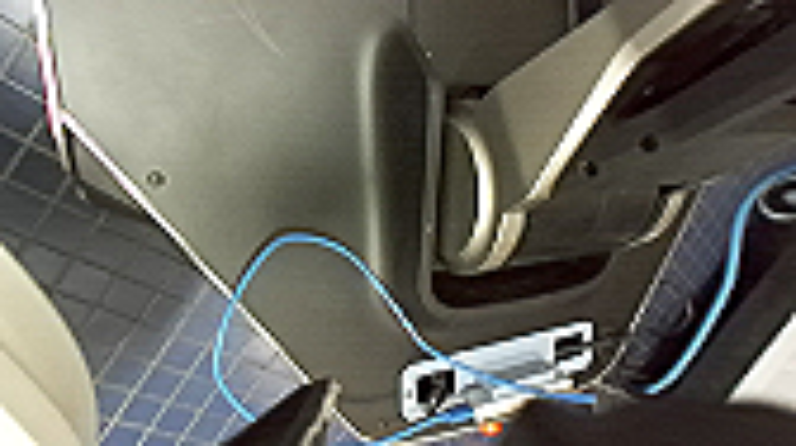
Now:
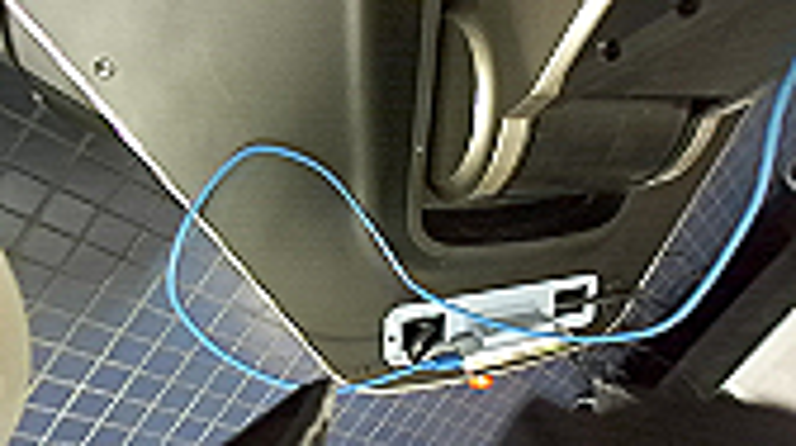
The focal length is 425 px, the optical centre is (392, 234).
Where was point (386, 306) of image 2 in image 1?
[400, 364]
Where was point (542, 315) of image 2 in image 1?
[544, 362]
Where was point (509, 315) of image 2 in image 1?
[512, 366]
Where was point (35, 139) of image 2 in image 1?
[58, 216]
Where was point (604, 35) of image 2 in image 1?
[584, 156]
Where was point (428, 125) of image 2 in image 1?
[436, 207]
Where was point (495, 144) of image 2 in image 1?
[495, 236]
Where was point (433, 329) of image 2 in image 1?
[443, 386]
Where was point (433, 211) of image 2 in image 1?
[441, 276]
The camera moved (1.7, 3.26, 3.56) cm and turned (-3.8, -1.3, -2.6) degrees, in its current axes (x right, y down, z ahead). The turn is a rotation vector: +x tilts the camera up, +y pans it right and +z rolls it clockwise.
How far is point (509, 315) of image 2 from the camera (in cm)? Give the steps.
Match in image 1: (512, 366)
Lens distortion: small
With the camera's turn undone = (512, 366) rotated by (3.8, 1.3, 2.6) degrees = (515, 342)
Parallax in y = 342 - 315 = 27 px
Pixels from centre = 342 - 234 = 108 px
Depth = (focal length * move down - pixels from centre * move ahead) / parallax = (425 * 3.26 - 108 * 3.56) / 27 = (1385.5 - 384.48) / 27 = 1001.02 / 27 = 37.1 cm
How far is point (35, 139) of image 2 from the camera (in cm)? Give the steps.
Match in image 1: (58, 216)
Lens distortion: small
With the camera's turn undone = (58, 216) rotated by (3.8, 1.3, 2.6) degrees = (73, 173)
Parallax in x = 73 - 35 = 38 px
Pixels from centre = 73 - 392 = -319 px
Depth = (focal length * move right - pixels from centre * move ahead) / parallax = (425 * 1.7 - (-319) * 3.56) / 38 = (722.5 - (-1135.64)) / 38 = 1858.14 / 38 = 48.9 cm
